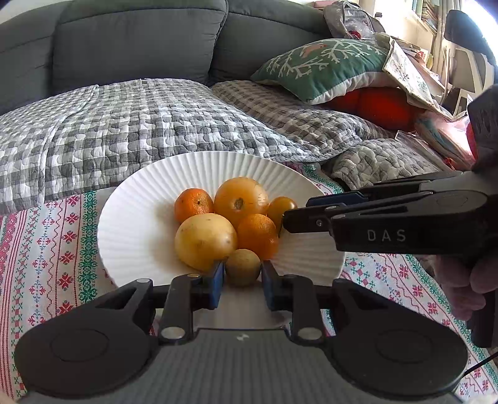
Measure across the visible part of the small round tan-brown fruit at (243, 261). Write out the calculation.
True span ≈ 2.7 cm
Endpoints: (243, 248), (243, 286)
Span in the image = 286 − 248 = 38 px
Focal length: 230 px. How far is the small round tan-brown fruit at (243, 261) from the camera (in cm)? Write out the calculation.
Depth = focal length × true span ÷ span in the image = 230 × 2.7 ÷ 38 = 16.3 cm
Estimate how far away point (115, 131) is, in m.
0.262
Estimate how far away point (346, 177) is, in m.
0.301
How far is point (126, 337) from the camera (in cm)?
5.4
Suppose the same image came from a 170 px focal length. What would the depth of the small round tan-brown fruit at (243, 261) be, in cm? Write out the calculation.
Depth = focal length × true span ÷ span in the image = 170 × 2.7 ÷ 38 = 12.1 cm
